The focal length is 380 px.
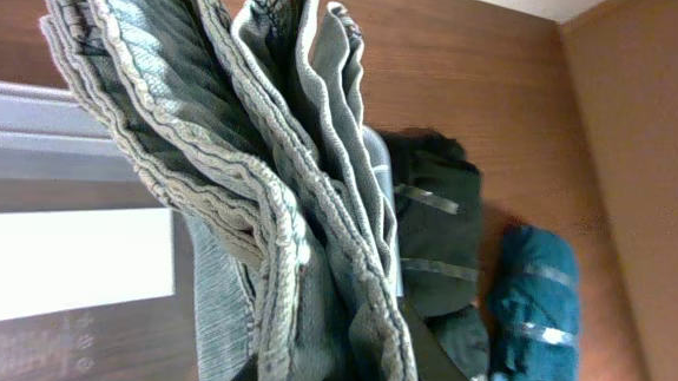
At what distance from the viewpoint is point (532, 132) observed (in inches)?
24.47

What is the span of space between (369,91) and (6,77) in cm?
33.6

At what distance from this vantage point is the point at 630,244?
2.228 feet

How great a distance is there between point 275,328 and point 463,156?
0.430m

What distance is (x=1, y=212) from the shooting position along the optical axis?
0.273 meters

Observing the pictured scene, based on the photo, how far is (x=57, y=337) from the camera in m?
0.276

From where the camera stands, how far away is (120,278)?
0.985 ft

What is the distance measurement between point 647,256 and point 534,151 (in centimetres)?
29.5

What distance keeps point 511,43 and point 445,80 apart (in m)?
0.204

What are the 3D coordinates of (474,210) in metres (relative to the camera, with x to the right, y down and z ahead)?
(0.161, 0.024, 0.449)

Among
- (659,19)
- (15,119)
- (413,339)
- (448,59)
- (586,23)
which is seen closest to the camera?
(413,339)

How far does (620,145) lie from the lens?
0.681m

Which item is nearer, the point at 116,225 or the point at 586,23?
the point at 116,225

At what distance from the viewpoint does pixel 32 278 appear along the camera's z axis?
0.275 metres

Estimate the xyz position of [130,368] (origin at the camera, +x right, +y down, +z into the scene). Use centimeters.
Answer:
(-15.7, 13.4, 29.4)

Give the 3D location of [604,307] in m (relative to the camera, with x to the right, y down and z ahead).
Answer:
(0.454, 0.200, 0.635)

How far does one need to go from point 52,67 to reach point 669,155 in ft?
2.787

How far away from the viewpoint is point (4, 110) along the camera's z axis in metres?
0.284

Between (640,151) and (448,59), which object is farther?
(640,151)

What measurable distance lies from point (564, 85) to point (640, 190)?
9.23 inches

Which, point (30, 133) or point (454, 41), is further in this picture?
point (454, 41)

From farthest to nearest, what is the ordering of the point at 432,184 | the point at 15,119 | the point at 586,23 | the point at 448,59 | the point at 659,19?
the point at 586,23, the point at 659,19, the point at 448,59, the point at 432,184, the point at 15,119

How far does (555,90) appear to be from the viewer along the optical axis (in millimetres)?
688
